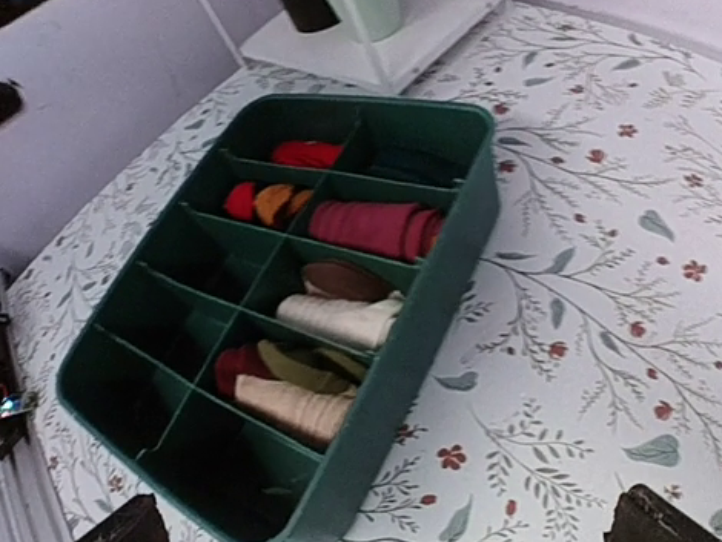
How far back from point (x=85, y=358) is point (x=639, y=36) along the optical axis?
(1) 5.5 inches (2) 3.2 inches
2
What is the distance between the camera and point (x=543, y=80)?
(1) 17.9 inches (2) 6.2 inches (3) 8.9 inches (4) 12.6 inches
1
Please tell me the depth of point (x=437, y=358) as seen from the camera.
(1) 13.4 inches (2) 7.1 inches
1
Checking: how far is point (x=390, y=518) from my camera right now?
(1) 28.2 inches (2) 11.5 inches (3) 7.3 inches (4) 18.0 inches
2
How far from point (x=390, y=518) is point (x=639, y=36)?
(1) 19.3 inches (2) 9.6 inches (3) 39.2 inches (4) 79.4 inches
1
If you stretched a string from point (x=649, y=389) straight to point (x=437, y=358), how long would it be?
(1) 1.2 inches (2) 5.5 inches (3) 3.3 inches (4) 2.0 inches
2
